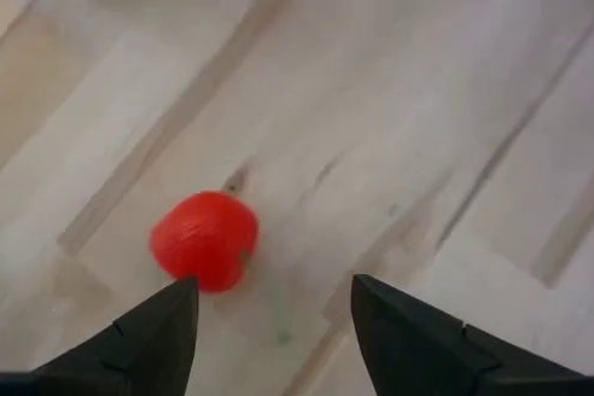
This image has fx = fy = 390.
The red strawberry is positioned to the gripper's left.
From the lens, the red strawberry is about six inches away.
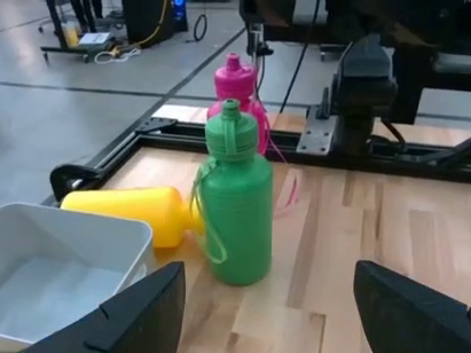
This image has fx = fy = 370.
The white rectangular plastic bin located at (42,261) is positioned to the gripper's left.
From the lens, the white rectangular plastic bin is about seventeen inches away.
